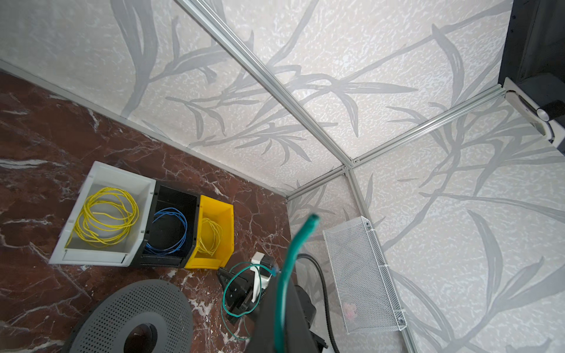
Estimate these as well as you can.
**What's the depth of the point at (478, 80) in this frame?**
66.8 centimeters

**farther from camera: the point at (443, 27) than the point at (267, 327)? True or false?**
true

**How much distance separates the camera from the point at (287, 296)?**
7.8 centimeters

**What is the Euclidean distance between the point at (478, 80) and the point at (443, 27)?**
29.5 centimeters

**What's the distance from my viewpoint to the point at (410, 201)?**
77.9 centimeters

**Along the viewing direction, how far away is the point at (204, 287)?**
56.2 centimeters

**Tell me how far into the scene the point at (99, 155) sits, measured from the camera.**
49.3 centimeters

